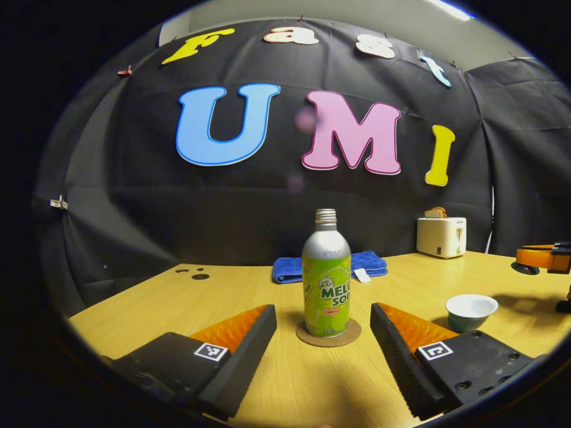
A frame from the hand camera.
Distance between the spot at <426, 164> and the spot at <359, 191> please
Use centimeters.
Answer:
33.1 centimeters
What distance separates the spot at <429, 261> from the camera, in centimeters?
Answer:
53.1 centimeters
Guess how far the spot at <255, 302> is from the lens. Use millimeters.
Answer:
366 millimeters
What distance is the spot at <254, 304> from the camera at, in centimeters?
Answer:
35.6 centimeters
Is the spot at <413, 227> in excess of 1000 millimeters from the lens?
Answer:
nope
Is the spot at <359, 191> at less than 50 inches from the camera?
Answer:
yep
